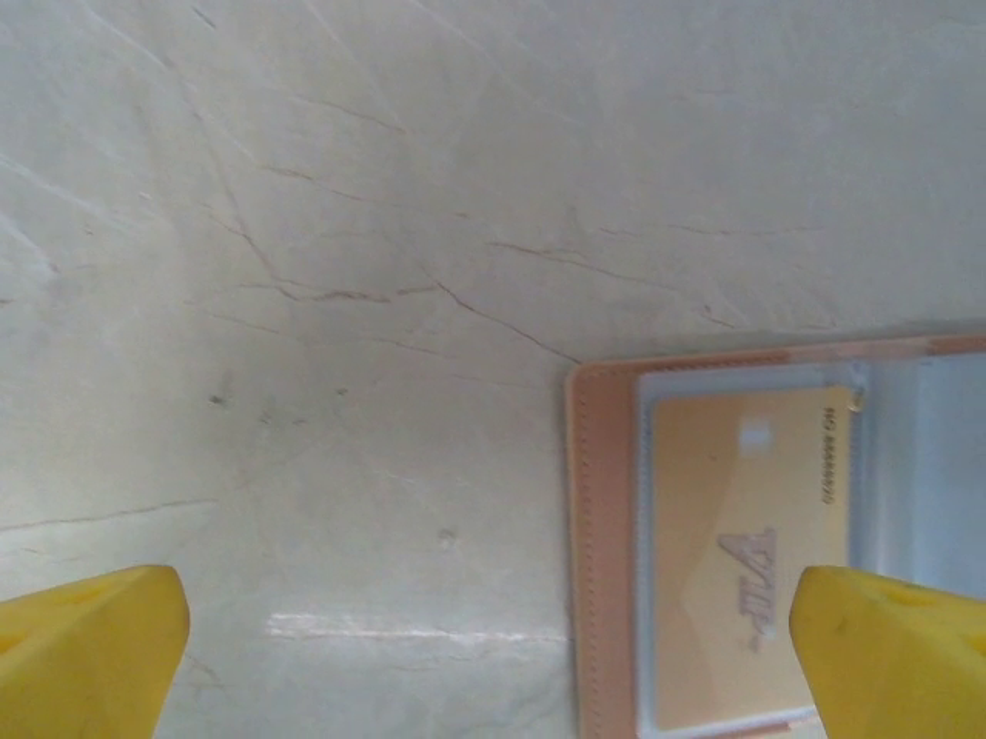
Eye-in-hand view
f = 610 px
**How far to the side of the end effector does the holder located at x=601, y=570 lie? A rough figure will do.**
right by 3 cm

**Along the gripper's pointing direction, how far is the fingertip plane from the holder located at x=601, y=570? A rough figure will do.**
approx. 5 cm

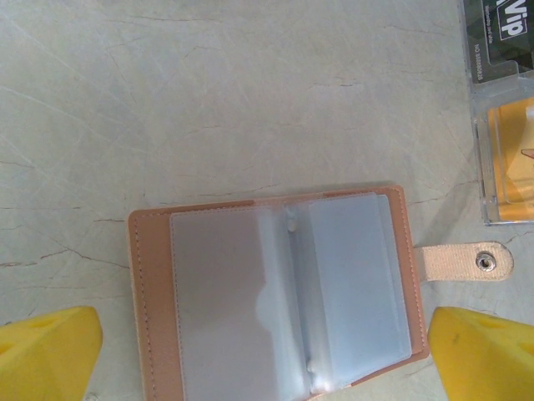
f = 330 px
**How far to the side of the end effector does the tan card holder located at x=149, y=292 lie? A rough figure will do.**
left by 5 cm

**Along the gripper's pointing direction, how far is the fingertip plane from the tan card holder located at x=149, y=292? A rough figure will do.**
approx. 4 cm

